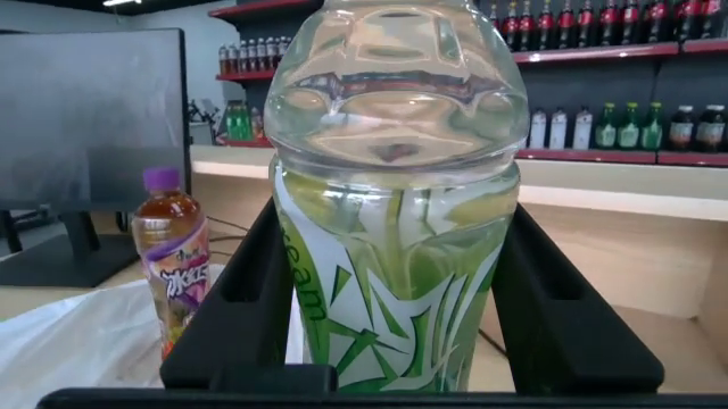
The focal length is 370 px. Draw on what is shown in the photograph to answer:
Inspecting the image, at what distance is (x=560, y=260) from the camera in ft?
0.291

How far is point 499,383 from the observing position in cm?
35.1

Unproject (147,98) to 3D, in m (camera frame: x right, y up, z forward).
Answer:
(-0.332, 0.163, 0.573)

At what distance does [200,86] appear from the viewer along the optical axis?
3451 millimetres

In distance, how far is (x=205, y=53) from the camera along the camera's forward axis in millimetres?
3288

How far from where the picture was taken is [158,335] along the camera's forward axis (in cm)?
40.7

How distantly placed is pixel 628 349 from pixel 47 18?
466.9 centimetres

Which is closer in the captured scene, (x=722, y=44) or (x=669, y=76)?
(x=722, y=44)

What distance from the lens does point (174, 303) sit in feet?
1.113

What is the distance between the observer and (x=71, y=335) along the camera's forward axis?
1.162 ft

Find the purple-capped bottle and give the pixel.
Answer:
(173, 267)

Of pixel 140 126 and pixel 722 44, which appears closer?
pixel 140 126

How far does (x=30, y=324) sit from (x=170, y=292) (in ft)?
0.450

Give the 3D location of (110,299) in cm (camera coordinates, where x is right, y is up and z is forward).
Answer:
(-25.6, -9.9, 37.6)

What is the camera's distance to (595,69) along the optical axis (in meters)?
1.693

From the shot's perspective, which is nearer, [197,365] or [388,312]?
[197,365]

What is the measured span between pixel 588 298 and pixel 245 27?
2.482 meters

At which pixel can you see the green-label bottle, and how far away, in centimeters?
(398, 216), 8.0 centimeters

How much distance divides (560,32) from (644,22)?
0.974 ft
